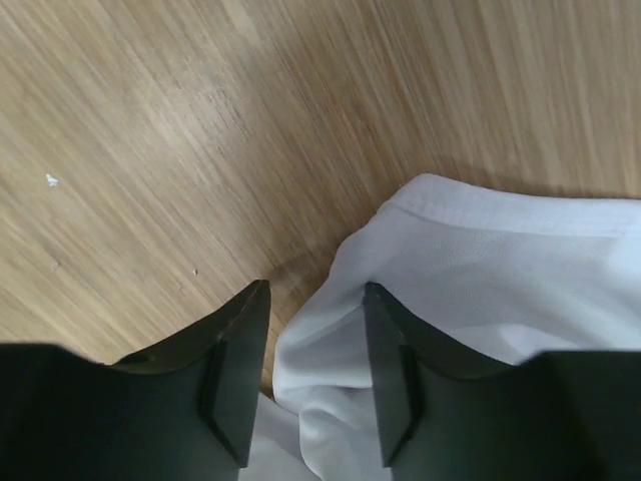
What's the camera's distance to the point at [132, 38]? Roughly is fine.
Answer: 11 cm
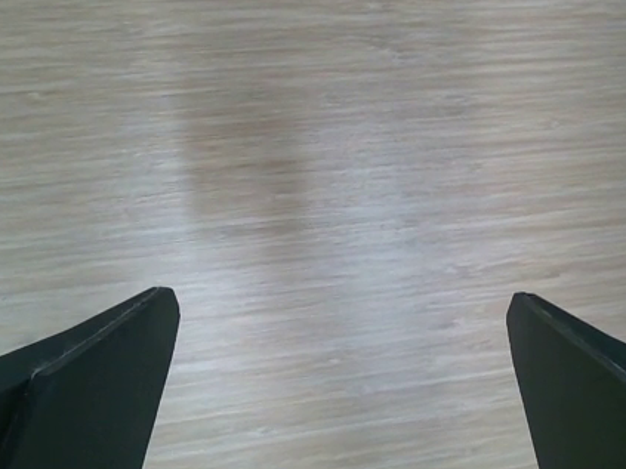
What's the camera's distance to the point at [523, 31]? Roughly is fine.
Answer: 31 cm
